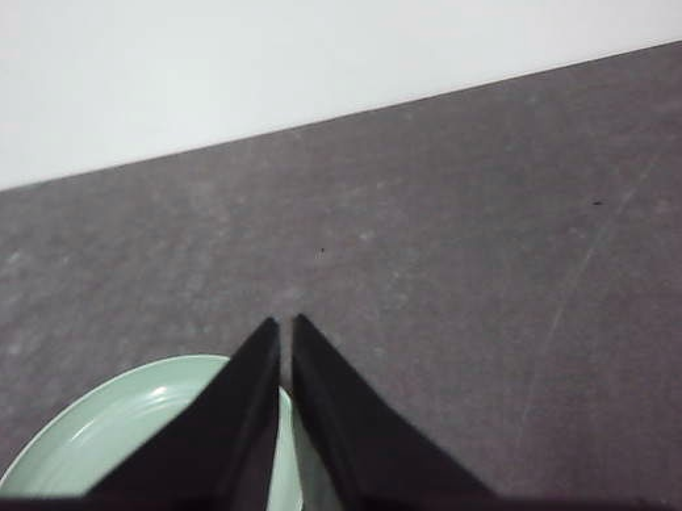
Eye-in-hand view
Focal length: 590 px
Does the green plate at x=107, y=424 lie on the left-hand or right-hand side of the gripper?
left
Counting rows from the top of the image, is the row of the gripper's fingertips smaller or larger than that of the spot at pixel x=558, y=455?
smaller
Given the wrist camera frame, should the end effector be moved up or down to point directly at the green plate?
down
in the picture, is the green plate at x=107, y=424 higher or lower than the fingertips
lower
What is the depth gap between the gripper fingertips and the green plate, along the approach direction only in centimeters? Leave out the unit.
22.4
